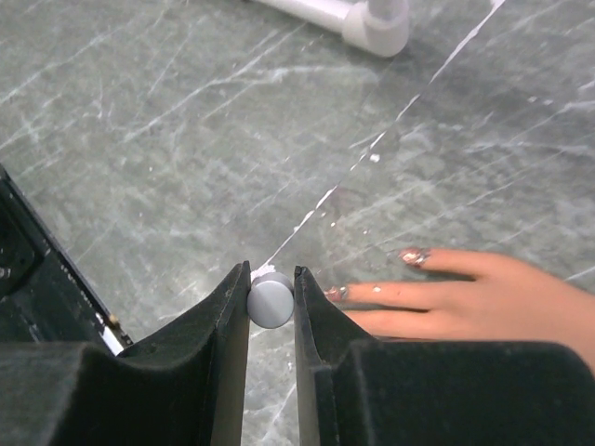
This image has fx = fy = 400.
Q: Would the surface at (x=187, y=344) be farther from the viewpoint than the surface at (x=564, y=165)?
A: nope
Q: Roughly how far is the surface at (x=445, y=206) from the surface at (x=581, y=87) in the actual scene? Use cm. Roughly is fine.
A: 13
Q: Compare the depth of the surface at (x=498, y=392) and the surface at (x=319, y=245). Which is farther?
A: surface at (x=319, y=245)
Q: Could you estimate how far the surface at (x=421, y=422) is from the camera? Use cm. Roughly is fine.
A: 3
